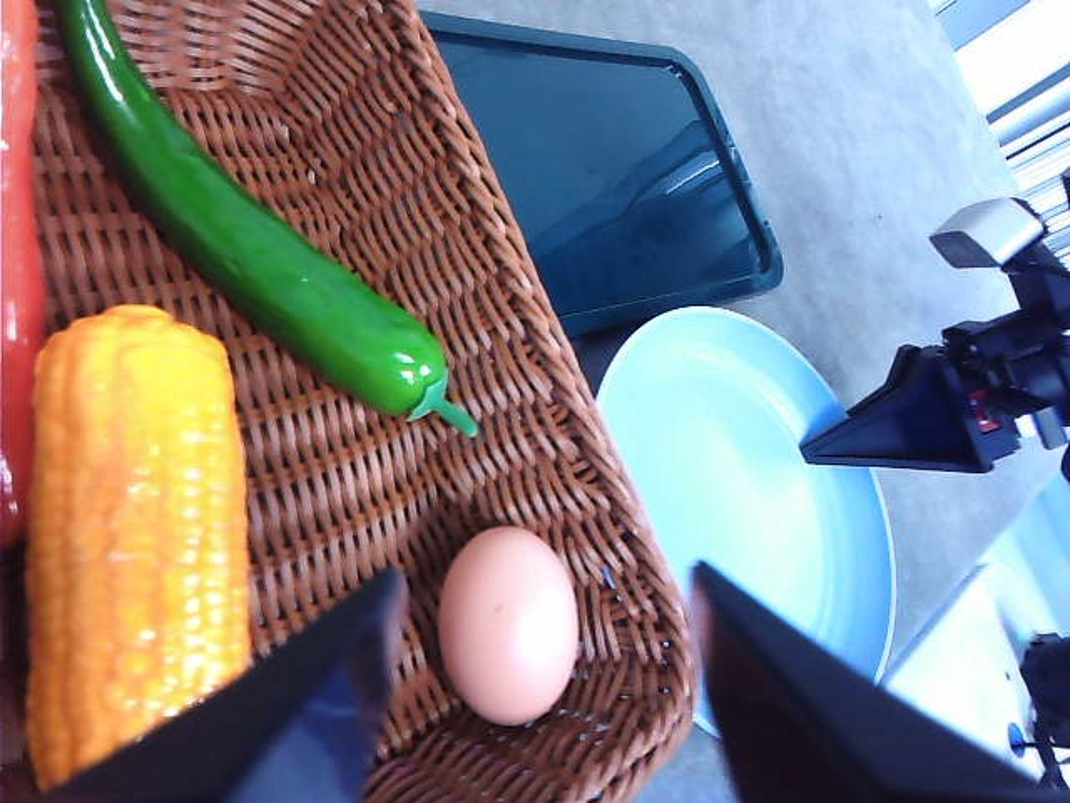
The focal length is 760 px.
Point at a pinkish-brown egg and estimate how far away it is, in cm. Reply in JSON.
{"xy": [507, 609], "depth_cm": 22.7}
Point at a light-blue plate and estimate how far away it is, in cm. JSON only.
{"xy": [711, 400], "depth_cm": 39.2}
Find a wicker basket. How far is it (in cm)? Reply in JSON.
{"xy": [325, 101], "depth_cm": 28.1}
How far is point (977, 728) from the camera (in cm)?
44.5
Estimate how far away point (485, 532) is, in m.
0.247
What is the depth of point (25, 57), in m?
0.184
